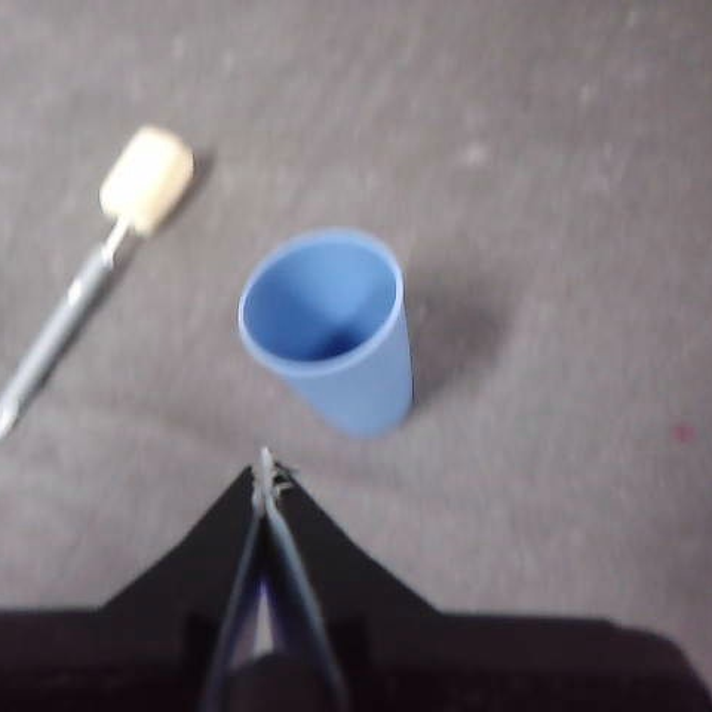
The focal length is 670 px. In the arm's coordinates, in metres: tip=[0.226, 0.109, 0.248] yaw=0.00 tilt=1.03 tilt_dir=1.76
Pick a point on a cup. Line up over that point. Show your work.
Cup: at (331, 331)
Where the gripper would land: (410, 696)
Offset right in the image ≈ -0.017 m
Offset up in the image ≈ 0.183 m
Image right, in the arm's axes = (cos(yaw), sin(yaw)) = (cos(0.00), sin(0.00)) = (1.000, 0.000)
Image up, in the arm's axes = (-sin(yaw), cos(yaw)) = (0.000, 1.000)
Move = offset right * image right + offset up * image up = -0.017 * (1.000, 0.000) + 0.183 * (0.000, 1.000) = (-0.017, 0.183) m
Goal = tip + move = (0.226, 0.109) + (-0.017, 0.183) = (0.209, 0.292) m
Length of the move = sqrt((-0.017)^2 + 0.183^2) = 0.184 m
Lined up before the move (within 0.02 m)? 0.184 >= 0.02, so no
